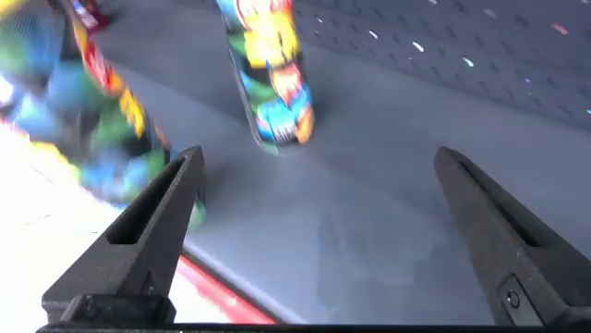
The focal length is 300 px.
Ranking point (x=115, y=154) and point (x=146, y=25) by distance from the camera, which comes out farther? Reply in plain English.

Looks like point (x=146, y=25).

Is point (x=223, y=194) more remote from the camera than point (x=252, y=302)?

Yes

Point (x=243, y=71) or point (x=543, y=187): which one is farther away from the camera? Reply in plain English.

Point (x=543, y=187), it's more distant.

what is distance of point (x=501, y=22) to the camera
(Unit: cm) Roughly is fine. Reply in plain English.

Depth: 27cm.

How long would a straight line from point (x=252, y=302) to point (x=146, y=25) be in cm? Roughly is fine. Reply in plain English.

I get 44cm.

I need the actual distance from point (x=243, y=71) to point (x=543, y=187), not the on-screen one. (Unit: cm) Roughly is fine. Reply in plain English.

Approximately 28cm.

